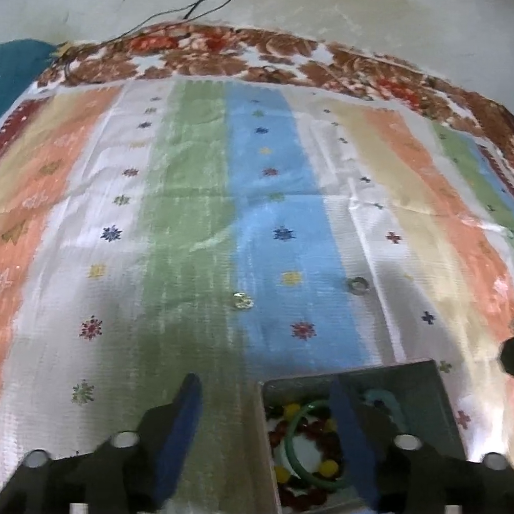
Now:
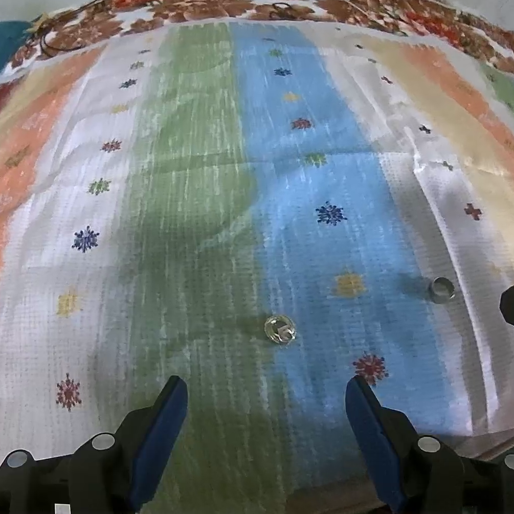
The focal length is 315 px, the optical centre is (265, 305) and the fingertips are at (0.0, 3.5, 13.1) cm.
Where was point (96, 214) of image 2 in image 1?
[119, 218]
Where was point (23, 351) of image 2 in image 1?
[56, 301]
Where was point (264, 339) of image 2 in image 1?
[232, 306]
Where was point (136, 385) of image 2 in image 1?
[144, 324]
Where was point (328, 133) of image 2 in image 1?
[289, 179]
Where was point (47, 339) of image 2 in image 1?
[79, 293]
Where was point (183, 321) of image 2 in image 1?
[179, 291]
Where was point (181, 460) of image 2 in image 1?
[171, 373]
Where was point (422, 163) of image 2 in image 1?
[356, 203]
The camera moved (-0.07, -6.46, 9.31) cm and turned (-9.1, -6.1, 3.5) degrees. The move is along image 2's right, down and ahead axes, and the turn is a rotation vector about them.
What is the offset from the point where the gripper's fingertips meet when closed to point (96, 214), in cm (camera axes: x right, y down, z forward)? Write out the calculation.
In image 1: (119, 218)
Lens distortion: large, but it mostly cancels out here
Without the rotation = (119, 218) rotated by (9.1, 6.1, -3.5) degrees = (145, 175)
Parallax in x = 145 - 96 = 49 px
Pixels from centre = 145 - 265 = -120 px
Depth = (focal length * move right - pixels from centre * move ahead) / parallax = (315 * (-0.07) - (-120) * 9.31) / 49 = (-22.05 - (-1117.2)) / 49 = 1095.15 / 49 = 22.4 cm
Right of the camera ~ -13.9 cm
Down from the camera ~ -7.5 cm
Offset = (right, down, depth) - fingertips = (-13.9, -7.5, 22.4) - (0.0, 3.5, 13.1) = (-13.9, -11.0, 9.3) cm
Would the fingertips close on that exact spot? no
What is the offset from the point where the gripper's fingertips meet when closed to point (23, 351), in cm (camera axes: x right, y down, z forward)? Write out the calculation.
In image 1: (56, 301)
Lens distortion: too large to triangulate
Depth ~ 16.9 cm
Right of the camera ~ -16.8 cm
Down from the camera ~ 3.2 cm
Offset = (right, down, depth) - fingertips = (-16.8, 3.2, 16.9) - (0.0, 3.5, 13.1) = (-16.8, -0.3, 3.8) cm
Would the fingertips close on that exact spot? no
